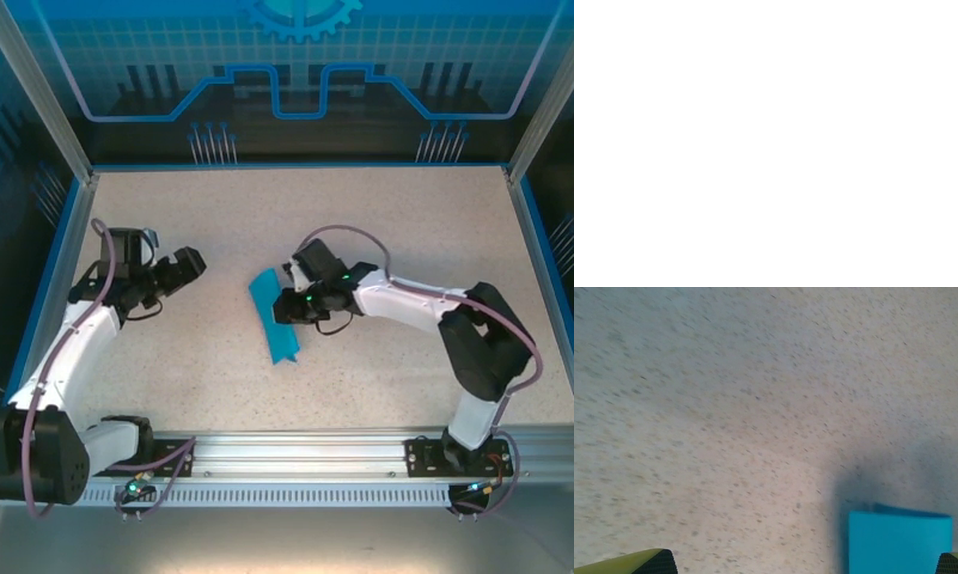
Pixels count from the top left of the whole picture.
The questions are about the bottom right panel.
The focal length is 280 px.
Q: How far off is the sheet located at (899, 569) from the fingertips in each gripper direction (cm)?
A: 8.3 right, 12.4 down, 10.9 forward
